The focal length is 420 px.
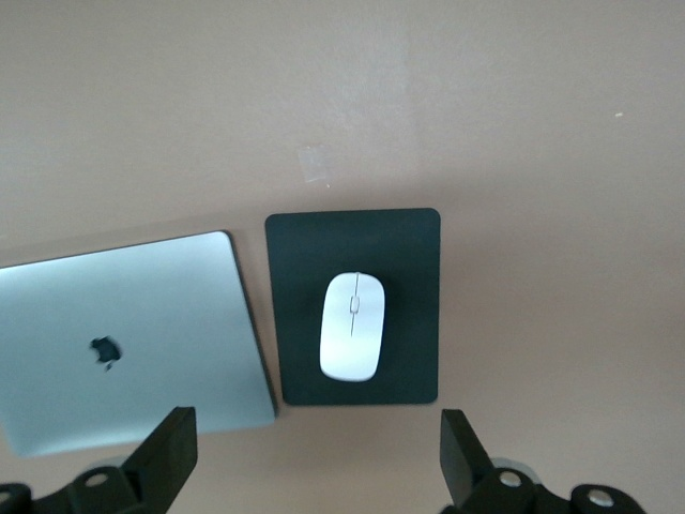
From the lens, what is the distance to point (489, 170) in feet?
1.21

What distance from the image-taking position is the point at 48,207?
39.3cm

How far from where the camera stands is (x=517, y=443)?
0.45 meters

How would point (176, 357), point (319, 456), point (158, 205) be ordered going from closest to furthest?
1. point (158, 205)
2. point (176, 357)
3. point (319, 456)

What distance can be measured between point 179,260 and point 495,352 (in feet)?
1.06

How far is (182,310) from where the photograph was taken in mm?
402

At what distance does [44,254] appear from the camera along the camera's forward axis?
40.6 cm

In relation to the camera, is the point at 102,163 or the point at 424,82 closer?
the point at 424,82

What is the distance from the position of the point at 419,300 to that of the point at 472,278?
5.5cm

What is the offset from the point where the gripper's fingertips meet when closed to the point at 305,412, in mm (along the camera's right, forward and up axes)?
(-33, 280, -100)

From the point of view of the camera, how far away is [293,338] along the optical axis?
16.57 inches

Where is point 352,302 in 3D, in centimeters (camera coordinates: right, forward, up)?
(0.6, 39.2, -3.8)

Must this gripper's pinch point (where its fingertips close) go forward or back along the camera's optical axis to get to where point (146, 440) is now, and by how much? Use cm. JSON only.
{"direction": "back", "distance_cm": 3.9}

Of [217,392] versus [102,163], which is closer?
[102,163]

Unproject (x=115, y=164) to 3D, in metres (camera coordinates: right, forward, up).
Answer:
(-0.213, 0.380, 0.090)

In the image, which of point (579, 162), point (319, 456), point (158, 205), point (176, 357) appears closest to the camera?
point (579, 162)

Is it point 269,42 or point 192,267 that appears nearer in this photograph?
point 269,42

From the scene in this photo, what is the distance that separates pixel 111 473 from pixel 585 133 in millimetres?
403

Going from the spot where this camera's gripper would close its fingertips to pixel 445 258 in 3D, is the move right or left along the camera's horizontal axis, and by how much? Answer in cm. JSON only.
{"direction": "right", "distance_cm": 10.5}

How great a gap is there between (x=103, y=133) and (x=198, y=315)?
0.19m

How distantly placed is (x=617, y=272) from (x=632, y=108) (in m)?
0.15

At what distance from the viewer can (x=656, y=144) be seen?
35.7cm

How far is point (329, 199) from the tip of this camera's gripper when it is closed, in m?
0.25

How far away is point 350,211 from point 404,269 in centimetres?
7.5

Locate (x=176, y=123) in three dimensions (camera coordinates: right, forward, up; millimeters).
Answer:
(-152, 368, 123)

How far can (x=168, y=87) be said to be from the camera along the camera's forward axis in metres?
0.36

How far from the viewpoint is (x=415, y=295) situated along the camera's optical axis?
40.2cm
